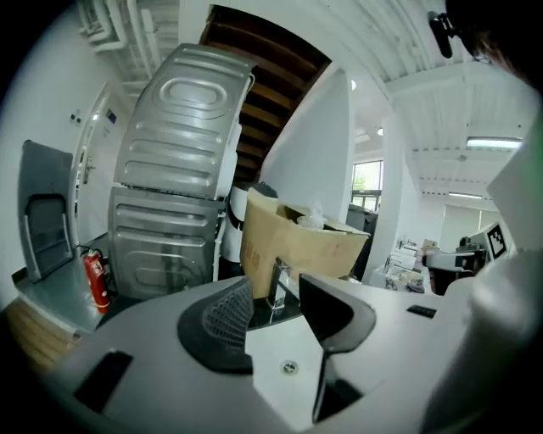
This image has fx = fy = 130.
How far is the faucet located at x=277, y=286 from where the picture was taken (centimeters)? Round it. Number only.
36
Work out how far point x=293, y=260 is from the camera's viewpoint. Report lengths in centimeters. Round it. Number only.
45
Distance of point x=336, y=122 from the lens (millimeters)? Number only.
958
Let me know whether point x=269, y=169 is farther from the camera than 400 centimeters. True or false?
false
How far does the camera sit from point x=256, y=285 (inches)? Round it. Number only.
21
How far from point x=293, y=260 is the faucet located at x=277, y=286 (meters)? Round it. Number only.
0.12
